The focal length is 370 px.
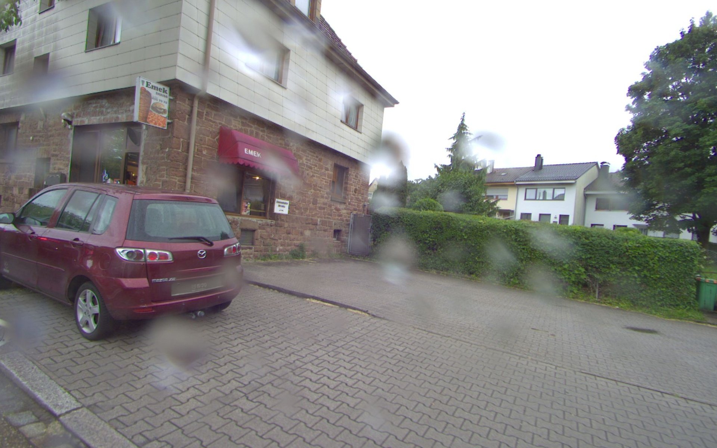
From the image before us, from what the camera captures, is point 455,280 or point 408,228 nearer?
point 455,280

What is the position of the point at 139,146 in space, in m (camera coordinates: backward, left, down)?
(-9.08, 5.43, -2.07)

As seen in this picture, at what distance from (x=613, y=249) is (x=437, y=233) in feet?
16.8

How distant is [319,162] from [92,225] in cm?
969

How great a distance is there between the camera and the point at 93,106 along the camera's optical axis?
32.0 ft

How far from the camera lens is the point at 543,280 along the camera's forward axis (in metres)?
11.4

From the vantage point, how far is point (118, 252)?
3.46 meters

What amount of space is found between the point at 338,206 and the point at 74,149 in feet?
27.0

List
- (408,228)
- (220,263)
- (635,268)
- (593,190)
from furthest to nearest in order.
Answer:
(593,190)
(408,228)
(635,268)
(220,263)

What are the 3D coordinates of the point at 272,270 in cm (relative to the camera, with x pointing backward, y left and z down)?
(-914, 217, 86)

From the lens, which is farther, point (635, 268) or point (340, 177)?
point (340, 177)

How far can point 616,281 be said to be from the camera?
34.3 ft

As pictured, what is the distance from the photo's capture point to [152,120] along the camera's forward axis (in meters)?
7.80

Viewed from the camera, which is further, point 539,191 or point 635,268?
point 539,191

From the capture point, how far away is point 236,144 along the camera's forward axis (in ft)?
29.0

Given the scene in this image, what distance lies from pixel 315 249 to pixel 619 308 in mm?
9199

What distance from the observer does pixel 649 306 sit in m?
9.95

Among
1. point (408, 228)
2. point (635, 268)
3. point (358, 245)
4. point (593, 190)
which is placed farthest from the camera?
point (593, 190)

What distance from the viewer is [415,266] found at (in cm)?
1320

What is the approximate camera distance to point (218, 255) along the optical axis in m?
4.18

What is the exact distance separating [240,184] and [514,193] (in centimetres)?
3772

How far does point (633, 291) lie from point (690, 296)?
1.22m

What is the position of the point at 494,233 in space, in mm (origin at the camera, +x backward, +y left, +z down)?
(-12081, -4424, -3)
